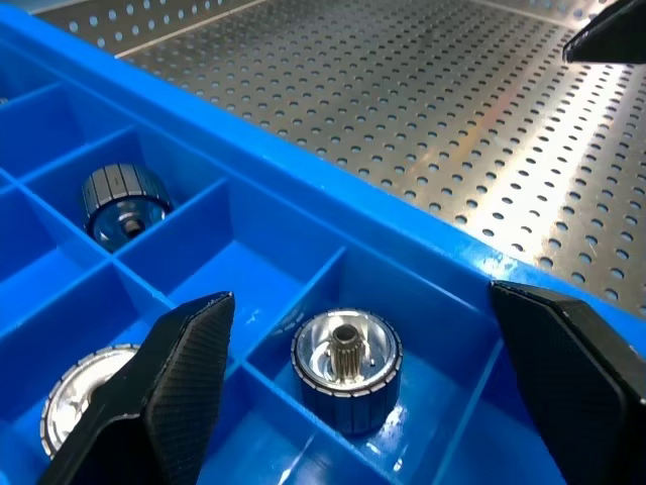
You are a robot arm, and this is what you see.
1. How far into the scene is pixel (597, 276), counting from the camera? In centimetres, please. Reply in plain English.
The estimated depth of pixel (597, 276) from the camera is 20.1 cm.
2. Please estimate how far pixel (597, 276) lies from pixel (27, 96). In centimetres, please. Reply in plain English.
Straight-line distance, pixel (597, 276) to pixel (27, 96): 29.5 cm.
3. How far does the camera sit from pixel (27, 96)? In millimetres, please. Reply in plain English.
The camera is separated from pixel (27, 96) by 186 mm.
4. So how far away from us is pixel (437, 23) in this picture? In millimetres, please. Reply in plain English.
Looking through the camera, pixel (437, 23) is about 392 mm away.
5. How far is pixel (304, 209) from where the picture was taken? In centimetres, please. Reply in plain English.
Pixel (304, 209) has a depth from the camera of 14.6 cm.
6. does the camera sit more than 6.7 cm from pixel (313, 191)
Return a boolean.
True
